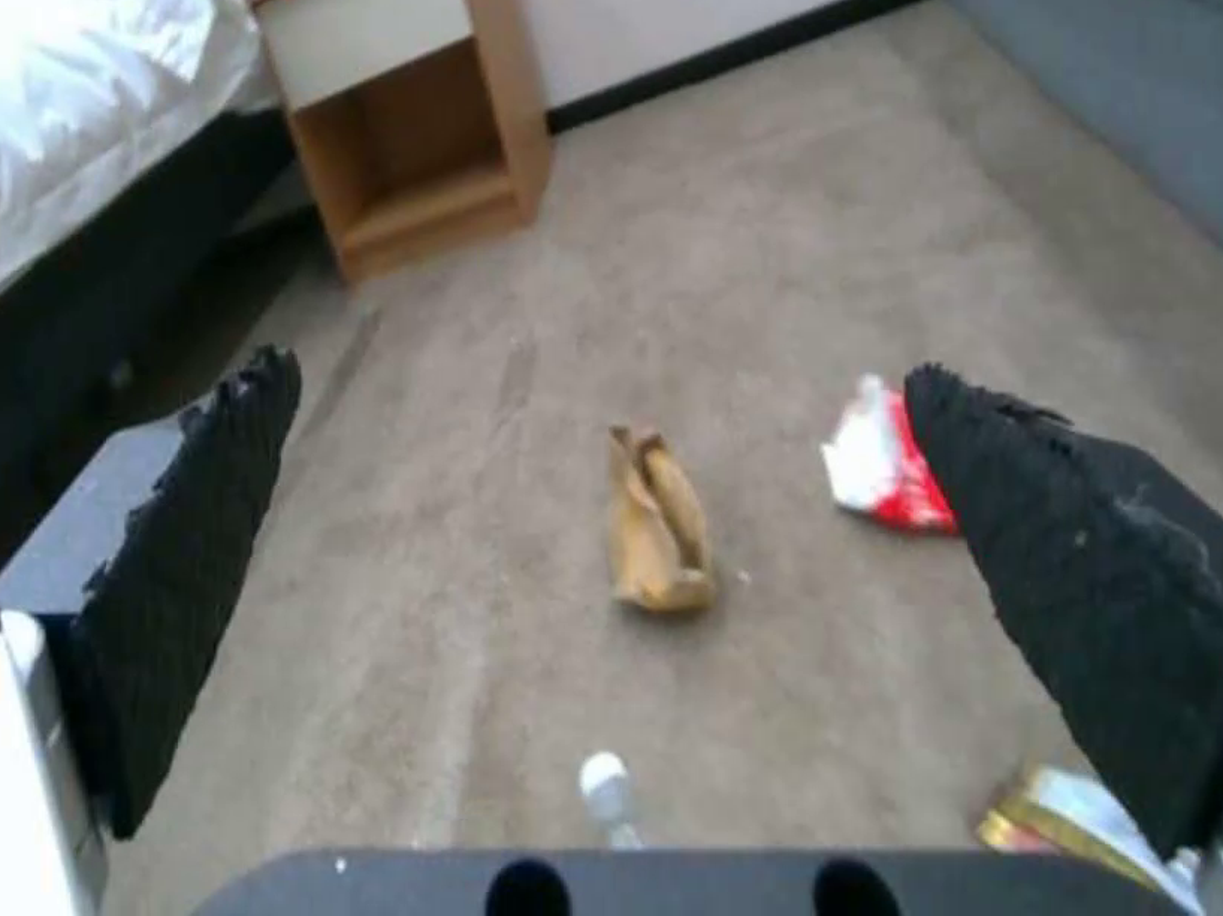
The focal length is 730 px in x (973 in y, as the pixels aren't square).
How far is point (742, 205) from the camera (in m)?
1.122
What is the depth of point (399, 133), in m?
1.634
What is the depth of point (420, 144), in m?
1.637
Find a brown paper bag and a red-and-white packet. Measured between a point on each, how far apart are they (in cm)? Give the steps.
Brown paper bag: pixel (664, 574), depth ≈ 59.8 cm
Red-and-white packet: pixel (878, 472), depth ≈ 62.4 cm
Difference across the image ≈ 19.9 cm
Depth difference = 62.4 - 59.8 = 2.6 cm
Distance = sqrt(difference across the image^2 + depth difference^2) = sqrt(19.9^2 + 2.6^2) = 20.1 cm
